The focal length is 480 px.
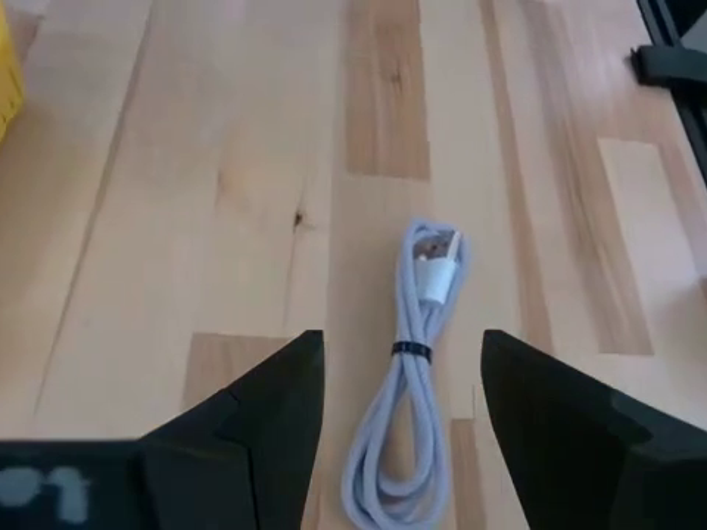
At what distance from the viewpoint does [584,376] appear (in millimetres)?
79

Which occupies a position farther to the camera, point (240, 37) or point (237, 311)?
point (240, 37)

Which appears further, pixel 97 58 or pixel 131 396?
pixel 97 58

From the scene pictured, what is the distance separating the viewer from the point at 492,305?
0.616 feet

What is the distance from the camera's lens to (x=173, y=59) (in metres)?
0.22

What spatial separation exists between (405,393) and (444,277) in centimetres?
4.3

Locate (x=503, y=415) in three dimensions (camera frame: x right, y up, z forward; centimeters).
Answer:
(2.9, -3.0, 9.2)

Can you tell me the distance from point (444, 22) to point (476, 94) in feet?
0.17

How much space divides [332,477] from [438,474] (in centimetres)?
3.4

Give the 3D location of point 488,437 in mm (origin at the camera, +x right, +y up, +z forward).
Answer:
(47, -61, 166)

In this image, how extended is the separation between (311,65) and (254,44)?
0.095 ft

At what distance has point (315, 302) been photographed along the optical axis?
0.583 feet

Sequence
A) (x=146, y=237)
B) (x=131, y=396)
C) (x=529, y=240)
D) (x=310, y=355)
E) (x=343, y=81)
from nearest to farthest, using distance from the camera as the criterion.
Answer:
(x=310, y=355)
(x=131, y=396)
(x=146, y=237)
(x=529, y=240)
(x=343, y=81)

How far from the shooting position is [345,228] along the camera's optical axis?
193mm

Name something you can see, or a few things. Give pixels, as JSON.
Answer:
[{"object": "coiled pale lilac-white cable", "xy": [407, 374]}]

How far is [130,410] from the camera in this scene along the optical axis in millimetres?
153

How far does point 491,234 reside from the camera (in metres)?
0.20

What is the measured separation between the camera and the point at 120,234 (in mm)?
177
